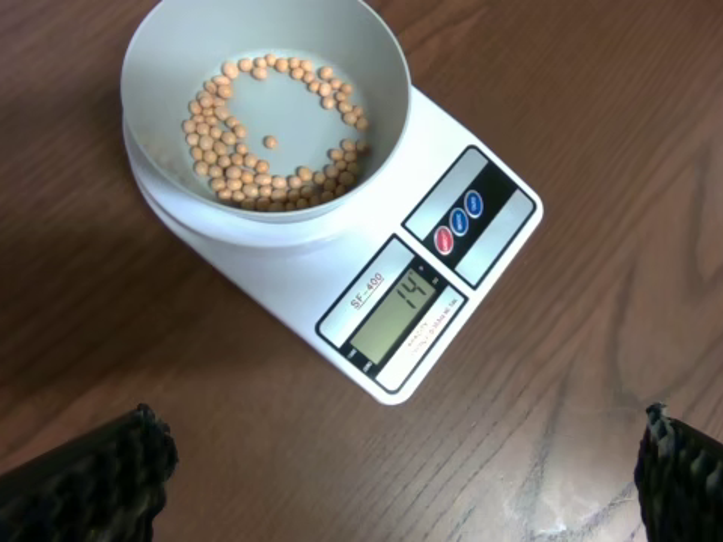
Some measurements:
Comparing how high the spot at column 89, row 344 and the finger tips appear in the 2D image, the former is higher.
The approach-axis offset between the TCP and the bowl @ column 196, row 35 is 18cm.
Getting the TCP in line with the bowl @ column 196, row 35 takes 10cm to the left and 7cm up.
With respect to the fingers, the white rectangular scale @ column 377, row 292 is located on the left.
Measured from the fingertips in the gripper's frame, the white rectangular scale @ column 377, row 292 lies 2cm to the left, 5cm down and 16cm forward.
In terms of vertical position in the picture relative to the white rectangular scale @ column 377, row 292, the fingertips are further down.
